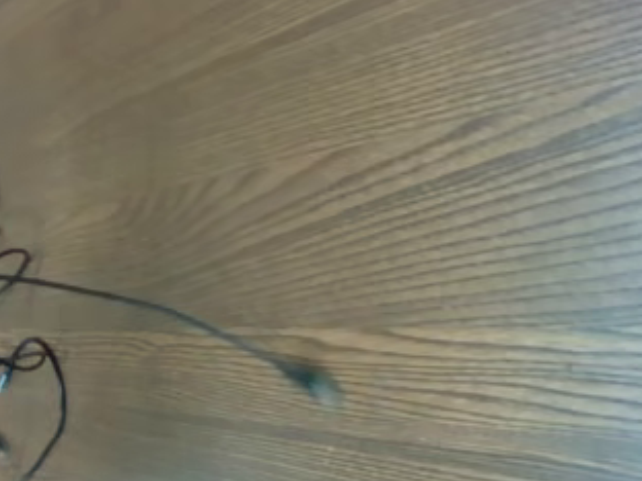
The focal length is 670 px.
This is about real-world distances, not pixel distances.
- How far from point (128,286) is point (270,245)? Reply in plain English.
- Taking depth into account, point (270,245) and point (128,286) are 7.4 in apart.
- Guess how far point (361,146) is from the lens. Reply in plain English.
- The depth of point (361,146) is 17.3 in.
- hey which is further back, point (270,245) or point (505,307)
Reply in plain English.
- When point (270,245) and point (505,307) are compared by camera distance, the farther is point (270,245).
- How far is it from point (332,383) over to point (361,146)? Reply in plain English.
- Straight-line distance, point (332,383) to point (361,146): 6.4 in.
